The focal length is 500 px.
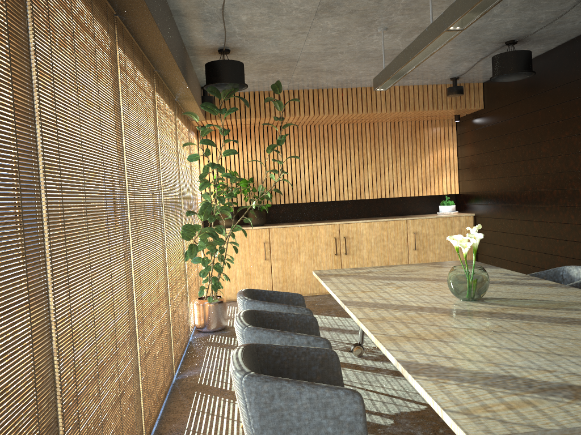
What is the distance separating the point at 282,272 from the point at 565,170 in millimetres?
4634

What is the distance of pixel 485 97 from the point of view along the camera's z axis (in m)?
8.40

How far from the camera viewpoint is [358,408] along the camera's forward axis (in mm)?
2359

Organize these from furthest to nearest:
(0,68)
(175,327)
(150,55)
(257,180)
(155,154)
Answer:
(257,180) > (175,327) > (155,154) > (150,55) > (0,68)

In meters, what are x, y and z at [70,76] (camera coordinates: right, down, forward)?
(-1.07, -0.69, 2.45)

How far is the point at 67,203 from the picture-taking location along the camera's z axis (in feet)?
7.55

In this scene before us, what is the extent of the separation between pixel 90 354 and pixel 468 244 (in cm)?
260

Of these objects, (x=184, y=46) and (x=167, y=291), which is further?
(x=184, y=46)

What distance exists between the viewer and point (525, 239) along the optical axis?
7.43m

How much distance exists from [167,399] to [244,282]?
4266mm

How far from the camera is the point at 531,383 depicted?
82.0 inches

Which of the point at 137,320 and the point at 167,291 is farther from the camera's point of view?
the point at 167,291

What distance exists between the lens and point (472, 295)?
3.57 metres

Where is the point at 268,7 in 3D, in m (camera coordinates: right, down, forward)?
(-0.20, -1.92, 4.59)

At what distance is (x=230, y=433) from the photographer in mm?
3800

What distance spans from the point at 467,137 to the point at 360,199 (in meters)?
2.25

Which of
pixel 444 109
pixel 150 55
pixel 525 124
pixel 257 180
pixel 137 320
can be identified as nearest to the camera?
pixel 137 320

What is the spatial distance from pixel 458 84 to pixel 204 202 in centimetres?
484

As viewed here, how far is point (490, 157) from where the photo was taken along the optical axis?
834 centimetres

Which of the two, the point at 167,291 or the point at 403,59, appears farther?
the point at 167,291

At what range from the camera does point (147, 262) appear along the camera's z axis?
4.02 metres

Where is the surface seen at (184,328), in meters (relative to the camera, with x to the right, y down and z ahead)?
(-1.25, 1.31, 5.95)

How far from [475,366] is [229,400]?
2.68 metres
